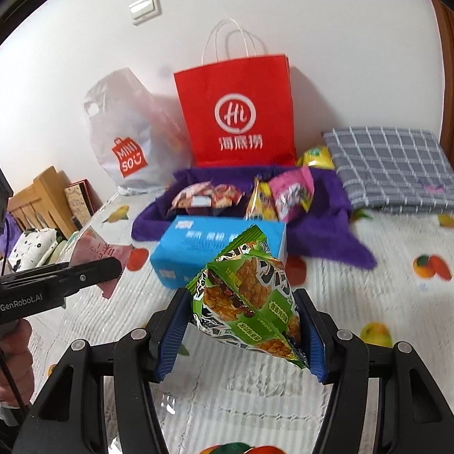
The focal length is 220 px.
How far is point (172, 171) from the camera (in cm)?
47.8
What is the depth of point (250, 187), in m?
0.43
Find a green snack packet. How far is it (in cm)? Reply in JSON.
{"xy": [251, 297], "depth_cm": 8.9}
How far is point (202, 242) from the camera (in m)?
0.25
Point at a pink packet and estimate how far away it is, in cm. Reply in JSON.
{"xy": [104, 254], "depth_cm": 15.7}
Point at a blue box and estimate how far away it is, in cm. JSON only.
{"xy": [202, 244], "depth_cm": 24.5}
